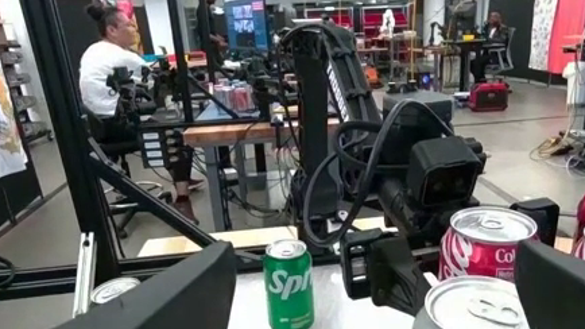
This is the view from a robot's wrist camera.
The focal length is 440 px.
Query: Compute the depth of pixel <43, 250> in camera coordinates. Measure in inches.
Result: 126.4 in
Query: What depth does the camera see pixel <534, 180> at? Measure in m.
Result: 3.493 m
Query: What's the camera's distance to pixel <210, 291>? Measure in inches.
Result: 3.6 in
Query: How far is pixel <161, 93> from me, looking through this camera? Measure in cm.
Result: 290.0 cm
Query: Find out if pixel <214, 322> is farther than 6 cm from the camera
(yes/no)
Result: yes
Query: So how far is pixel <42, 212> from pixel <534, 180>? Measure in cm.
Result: 427.0 cm
